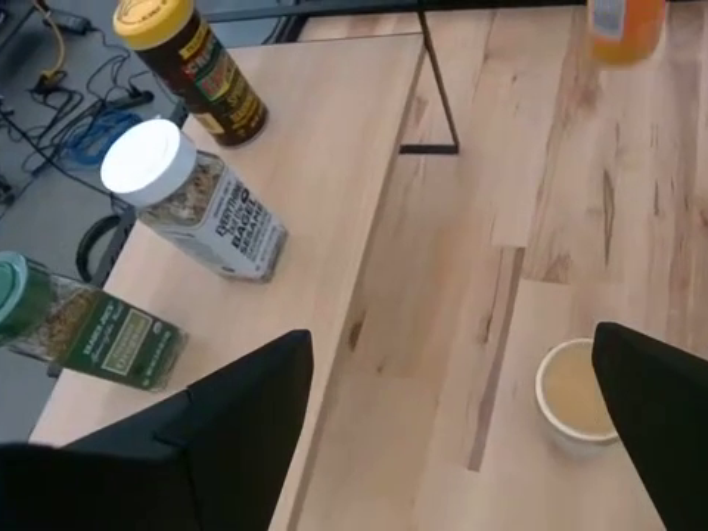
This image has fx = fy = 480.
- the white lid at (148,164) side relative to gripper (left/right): left
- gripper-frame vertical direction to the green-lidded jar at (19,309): down
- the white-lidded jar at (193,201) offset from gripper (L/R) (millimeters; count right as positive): -120
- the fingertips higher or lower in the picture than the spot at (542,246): lower
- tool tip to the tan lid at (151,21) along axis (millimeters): 220
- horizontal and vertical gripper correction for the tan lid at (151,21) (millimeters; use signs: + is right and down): (-165, -99)
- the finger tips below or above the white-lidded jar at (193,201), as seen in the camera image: below
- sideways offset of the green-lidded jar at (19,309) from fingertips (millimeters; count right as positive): -185
